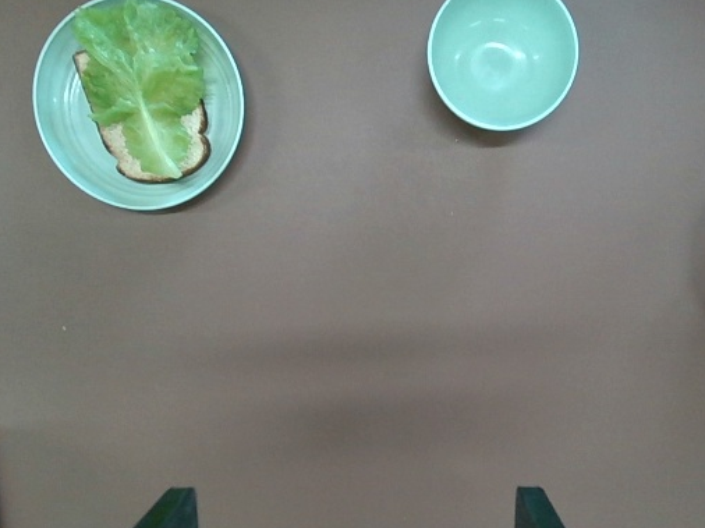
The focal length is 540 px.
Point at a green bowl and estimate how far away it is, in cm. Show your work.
Position in the image: (503, 45)
Opposite edges: (428, 52), (577, 52)
Apparent size = 577 − 428 = 149 px
Real size ≈ 13.4 cm
Depth = focal length × real size ÷ apparent size = 540 × 13.4 ÷ 149 = 48.6 cm
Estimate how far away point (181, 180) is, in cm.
53.1
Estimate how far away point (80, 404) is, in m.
0.568
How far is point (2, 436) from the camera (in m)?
0.572
